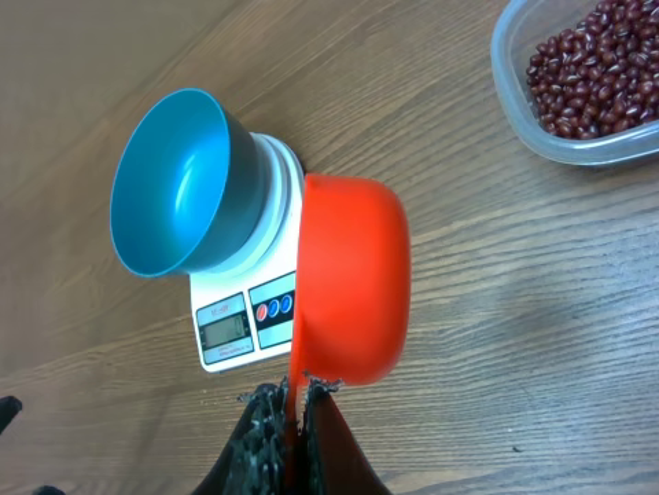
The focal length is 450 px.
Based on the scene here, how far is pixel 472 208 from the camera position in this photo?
32.3 centimetres

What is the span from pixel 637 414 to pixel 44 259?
0.796 meters

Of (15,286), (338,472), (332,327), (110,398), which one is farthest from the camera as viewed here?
(15,286)

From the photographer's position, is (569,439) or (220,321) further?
(220,321)

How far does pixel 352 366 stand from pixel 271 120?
40.1 centimetres

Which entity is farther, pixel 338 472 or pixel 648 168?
pixel 648 168

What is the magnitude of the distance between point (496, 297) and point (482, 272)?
0.75 inches

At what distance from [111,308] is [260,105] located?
1.065 ft

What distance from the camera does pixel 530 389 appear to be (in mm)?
280

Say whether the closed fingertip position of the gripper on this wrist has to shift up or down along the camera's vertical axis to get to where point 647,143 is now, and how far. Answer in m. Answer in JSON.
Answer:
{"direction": "up", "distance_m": 0.083}

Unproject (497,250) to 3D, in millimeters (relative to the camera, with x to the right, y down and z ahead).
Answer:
(113, 2, 308)

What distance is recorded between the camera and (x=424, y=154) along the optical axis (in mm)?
354

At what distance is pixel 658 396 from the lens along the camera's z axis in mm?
246

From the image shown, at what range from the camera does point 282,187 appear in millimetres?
383

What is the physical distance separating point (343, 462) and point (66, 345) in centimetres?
67.7

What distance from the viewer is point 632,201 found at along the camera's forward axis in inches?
10.65

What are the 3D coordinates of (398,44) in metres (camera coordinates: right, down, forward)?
(0.060, -0.177, 0.391)

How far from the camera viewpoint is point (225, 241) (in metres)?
0.358

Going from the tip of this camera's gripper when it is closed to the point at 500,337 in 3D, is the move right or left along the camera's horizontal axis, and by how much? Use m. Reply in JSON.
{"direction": "right", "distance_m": 0.116}

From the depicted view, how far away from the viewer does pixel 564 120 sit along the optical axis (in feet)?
0.847

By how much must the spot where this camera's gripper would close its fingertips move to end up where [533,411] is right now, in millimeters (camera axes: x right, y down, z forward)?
(129, 65, 182)

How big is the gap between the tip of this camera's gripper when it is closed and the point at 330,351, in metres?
0.014

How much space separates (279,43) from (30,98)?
1.384ft

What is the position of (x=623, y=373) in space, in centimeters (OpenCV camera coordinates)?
(16.3, 7.0, 25.6)

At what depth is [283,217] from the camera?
0.389 m

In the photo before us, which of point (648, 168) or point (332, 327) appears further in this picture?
point (648, 168)

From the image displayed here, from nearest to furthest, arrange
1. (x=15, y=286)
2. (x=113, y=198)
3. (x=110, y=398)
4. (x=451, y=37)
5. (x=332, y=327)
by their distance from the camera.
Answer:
(x=332, y=327) < (x=451, y=37) < (x=113, y=198) < (x=110, y=398) < (x=15, y=286)
